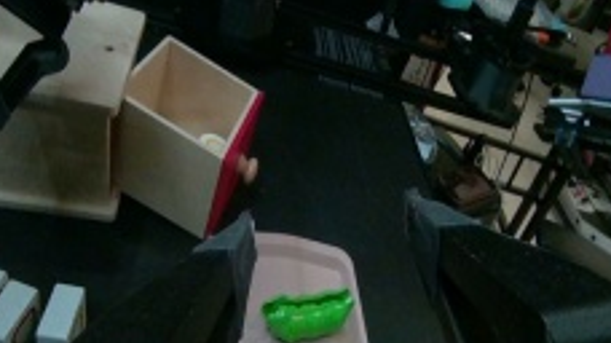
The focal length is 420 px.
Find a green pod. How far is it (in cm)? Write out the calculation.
Location: (312, 317)
Edge pixels: (267, 321), (347, 313)
Size in pixels = √((347 − 267)² + (321 − 313)²) = 80 px
True size ≈ 7.8 cm
Depth = focal length × true size ÷ size in pixels = 420 × 7.8 ÷ 80 = 41.0 cm
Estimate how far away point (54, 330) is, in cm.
30.4
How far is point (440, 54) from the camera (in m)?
0.95
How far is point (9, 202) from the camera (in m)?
0.39
